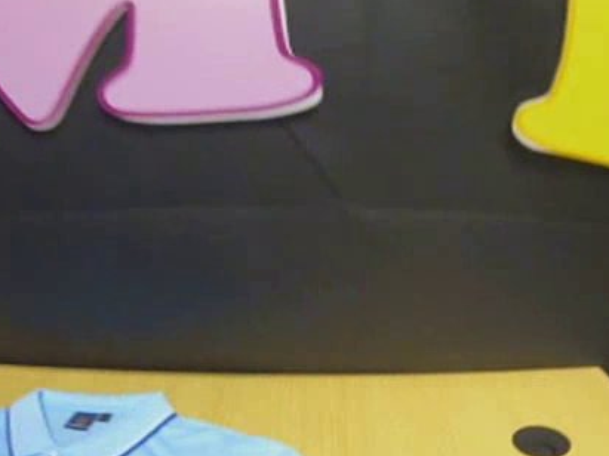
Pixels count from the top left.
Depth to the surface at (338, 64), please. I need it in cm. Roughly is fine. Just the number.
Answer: 32
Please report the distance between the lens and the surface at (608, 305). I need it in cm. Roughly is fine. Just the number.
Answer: 41
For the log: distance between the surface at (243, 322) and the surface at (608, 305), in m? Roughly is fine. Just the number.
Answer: 0.36
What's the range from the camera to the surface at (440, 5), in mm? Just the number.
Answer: 296
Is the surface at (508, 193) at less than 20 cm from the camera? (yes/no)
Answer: no
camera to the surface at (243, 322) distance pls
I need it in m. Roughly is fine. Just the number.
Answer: 0.44
